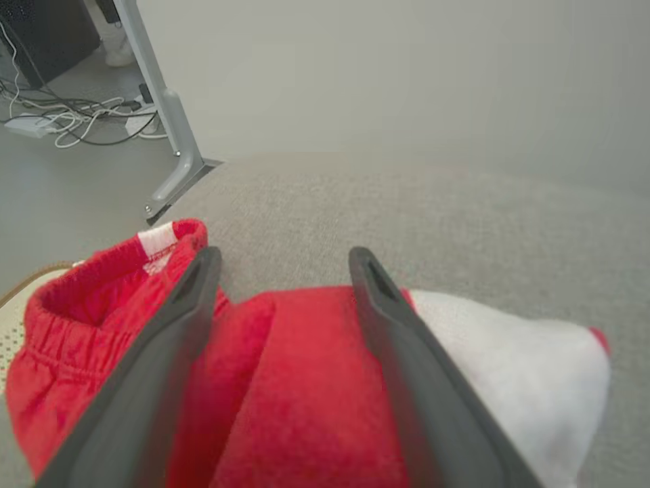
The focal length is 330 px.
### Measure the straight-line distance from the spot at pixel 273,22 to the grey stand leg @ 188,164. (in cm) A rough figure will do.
Around 40cm.

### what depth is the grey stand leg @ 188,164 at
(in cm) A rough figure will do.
Around 76cm.

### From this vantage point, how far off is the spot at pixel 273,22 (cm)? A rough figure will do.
Around 48cm.

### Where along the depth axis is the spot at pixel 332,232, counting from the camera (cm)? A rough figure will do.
Around 22cm.

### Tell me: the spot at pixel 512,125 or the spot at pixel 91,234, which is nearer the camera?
The spot at pixel 512,125.

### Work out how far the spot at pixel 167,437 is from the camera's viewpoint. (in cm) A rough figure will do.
Around 6cm.

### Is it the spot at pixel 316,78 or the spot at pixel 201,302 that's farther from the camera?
The spot at pixel 316,78.

